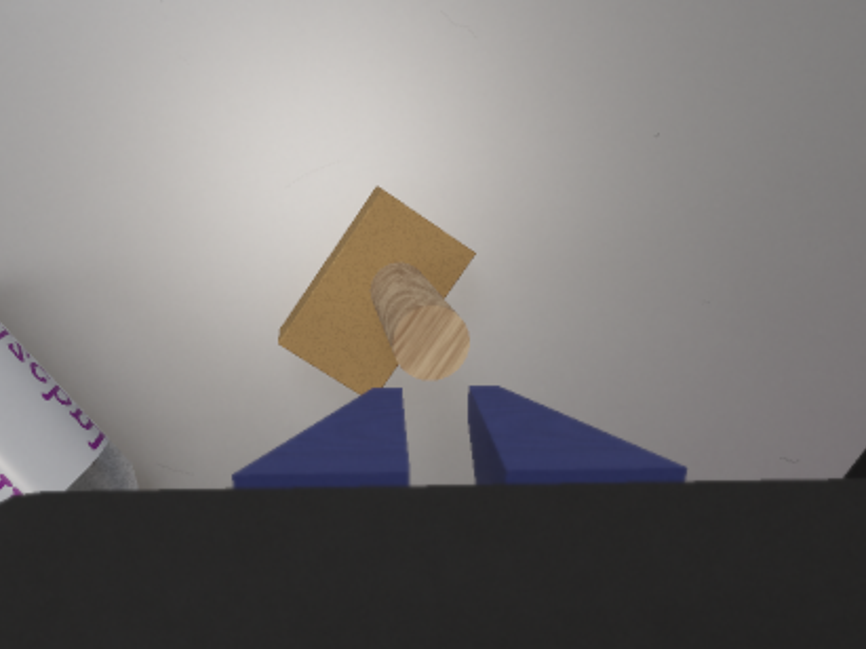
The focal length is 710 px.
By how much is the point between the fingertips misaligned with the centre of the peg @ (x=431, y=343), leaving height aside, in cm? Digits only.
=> 0.6
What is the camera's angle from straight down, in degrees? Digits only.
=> 18
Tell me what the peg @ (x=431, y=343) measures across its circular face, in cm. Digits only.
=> 1.9
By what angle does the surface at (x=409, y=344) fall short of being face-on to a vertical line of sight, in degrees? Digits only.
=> 0
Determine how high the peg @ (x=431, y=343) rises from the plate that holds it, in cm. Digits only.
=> 6.3
